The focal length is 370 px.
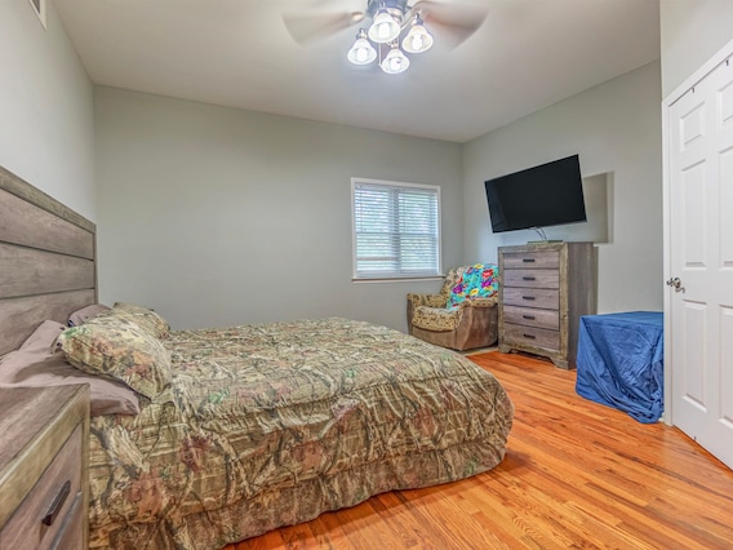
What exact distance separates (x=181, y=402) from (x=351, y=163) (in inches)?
142

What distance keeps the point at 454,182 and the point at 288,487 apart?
180 inches

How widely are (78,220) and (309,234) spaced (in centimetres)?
218

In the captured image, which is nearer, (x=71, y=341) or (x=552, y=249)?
(x=71, y=341)

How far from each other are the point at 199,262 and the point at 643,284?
4115 millimetres

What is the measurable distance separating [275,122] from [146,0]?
179 cm

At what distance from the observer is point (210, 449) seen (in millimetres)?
1273

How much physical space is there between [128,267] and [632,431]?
407cm

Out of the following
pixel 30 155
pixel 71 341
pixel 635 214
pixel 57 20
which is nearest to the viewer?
pixel 71 341

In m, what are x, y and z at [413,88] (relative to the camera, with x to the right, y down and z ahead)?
(0.43, -1.74, 3.46)

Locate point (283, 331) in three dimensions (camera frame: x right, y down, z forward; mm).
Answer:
(-618, 411, 2676)

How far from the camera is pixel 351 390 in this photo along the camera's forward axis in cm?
156

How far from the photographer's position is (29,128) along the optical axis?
1730 millimetres

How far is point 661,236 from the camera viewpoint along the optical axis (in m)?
3.24

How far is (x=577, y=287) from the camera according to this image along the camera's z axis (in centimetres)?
363

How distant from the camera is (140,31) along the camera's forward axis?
8.19 feet

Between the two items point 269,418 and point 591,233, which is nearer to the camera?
point 269,418

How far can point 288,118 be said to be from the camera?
13.2 feet

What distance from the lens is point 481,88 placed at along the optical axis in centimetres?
355

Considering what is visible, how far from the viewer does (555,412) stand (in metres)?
2.59

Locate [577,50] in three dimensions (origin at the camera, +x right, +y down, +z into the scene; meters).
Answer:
(1.66, -1.77, 2.99)

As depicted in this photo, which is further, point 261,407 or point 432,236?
point 432,236

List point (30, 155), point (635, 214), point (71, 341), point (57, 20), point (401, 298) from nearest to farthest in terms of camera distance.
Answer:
point (71, 341)
point (30, 155)
point (57, 20)
point (635, 214)
point (401, 298)
